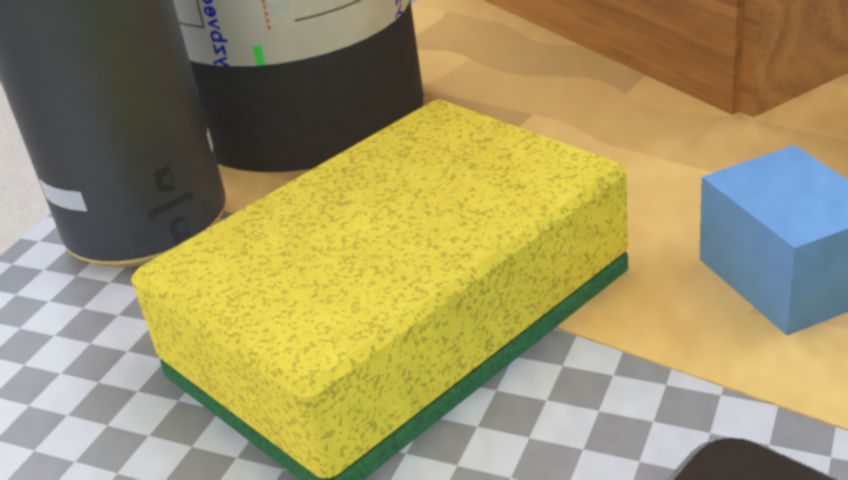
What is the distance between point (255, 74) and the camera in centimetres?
34.3

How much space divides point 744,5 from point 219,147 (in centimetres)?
17.9

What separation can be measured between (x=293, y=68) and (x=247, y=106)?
21 millimetres

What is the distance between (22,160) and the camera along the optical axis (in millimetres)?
2029

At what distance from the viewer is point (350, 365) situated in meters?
0.226

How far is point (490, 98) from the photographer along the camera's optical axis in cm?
38.9

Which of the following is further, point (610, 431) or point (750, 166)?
point (750, 166)

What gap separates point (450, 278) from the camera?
0.802 ft

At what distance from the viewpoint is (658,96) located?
375 mm

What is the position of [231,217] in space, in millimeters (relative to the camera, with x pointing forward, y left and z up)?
(278, 50, 6)

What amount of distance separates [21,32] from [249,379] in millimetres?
117

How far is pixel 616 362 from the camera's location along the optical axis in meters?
0.266

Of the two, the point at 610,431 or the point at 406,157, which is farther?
the point at 406,157

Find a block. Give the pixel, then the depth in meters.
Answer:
(779,236), 0.254 meters

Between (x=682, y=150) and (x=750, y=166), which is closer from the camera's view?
(x=750, y=166)

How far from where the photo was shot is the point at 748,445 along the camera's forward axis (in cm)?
22.7

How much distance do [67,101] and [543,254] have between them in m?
0.136

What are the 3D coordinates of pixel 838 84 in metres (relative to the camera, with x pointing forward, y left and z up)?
(0.366, -0.142, 0.053)
